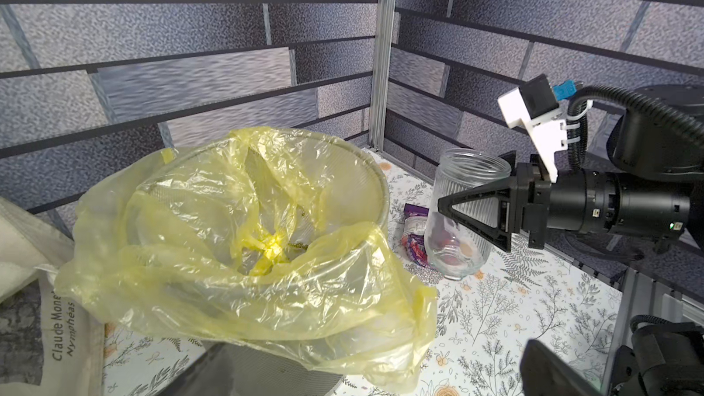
1. left or right: which way does the ribbed jar @ 467,180 go to reach the mung beans @ 294,246?
left
2. Would the gripper's fingertips be short of the ribbed jar @ 467,180 after a 10 centimeters push forward? Return a boolean.
true
3. Vertically in the frame, which direction is the ribbed jar @ 467,180 from the mung beans @ 294,246: down or up?
up
